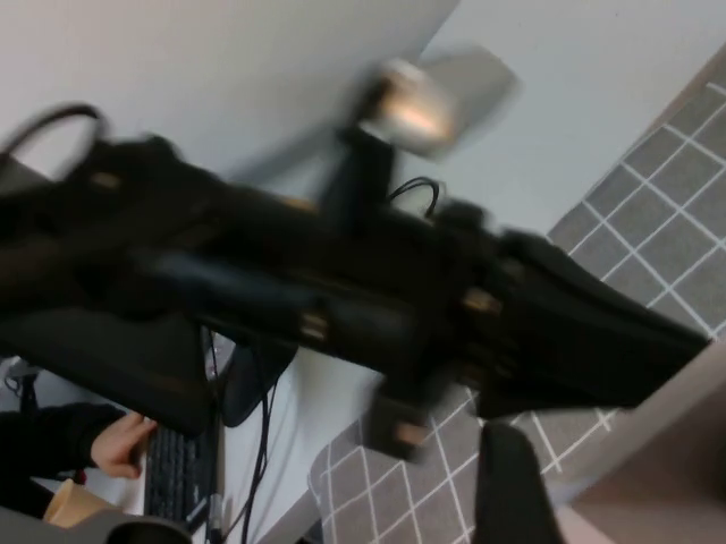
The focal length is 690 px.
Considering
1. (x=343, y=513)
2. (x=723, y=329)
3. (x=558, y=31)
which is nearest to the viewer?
(x=723, y=329)

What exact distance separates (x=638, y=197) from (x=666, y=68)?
0.445ft

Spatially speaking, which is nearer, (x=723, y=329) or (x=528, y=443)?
(x=528, y=443)

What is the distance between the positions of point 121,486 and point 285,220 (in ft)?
3.00

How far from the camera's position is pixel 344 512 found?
0.56 metres

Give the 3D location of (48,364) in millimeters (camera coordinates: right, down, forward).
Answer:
(-301, 74, 668)

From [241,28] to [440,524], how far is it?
73.2 centimetres

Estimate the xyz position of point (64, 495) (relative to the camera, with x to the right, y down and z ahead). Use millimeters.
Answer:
(-402, 283, 941)

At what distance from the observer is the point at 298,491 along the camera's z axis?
2.155ft

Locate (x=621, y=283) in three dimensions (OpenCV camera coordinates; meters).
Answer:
(0.180, -0.002, 0.480)

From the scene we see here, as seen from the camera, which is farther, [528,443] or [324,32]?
[324,32]

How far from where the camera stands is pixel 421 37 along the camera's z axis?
1043 millimetres

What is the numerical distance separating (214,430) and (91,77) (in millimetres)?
480

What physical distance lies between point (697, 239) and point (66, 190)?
36.9 cm

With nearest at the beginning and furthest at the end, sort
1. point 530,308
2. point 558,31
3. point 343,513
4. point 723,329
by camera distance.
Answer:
1. point 530,308
2. point 723,329
3. point 343,513
4. point 558,31

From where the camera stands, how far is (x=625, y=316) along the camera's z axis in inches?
9.00

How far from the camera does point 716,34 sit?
0.54m

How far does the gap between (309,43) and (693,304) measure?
0.72 m

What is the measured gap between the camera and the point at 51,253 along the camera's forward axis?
271mm

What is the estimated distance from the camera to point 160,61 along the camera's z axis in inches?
36.23

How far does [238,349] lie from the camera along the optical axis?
0.94 m

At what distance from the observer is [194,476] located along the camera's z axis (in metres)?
0.82

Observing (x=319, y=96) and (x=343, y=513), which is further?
(x=319, y=96)
